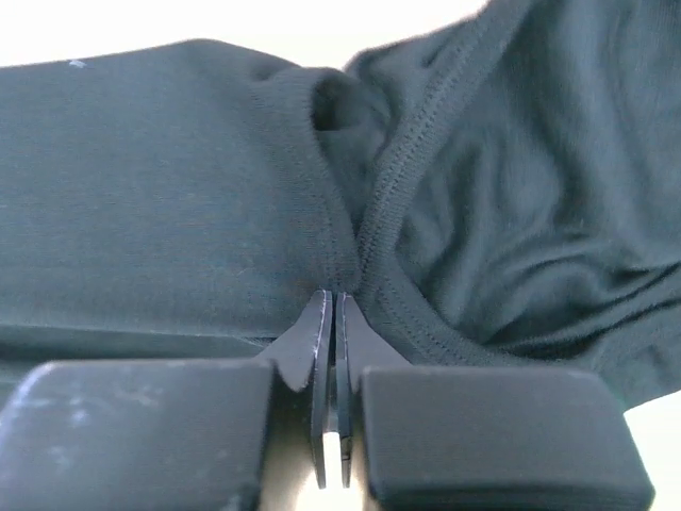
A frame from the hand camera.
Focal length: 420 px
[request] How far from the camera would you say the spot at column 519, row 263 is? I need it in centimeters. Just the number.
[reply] 15.3
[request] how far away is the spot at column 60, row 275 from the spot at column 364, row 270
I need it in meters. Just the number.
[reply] 0.124
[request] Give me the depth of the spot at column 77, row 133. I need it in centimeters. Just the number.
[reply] 15.2
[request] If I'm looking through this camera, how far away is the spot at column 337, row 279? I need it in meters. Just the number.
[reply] 0.151
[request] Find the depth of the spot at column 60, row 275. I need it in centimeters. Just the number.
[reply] 16.8
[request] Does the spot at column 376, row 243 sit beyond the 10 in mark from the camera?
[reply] No
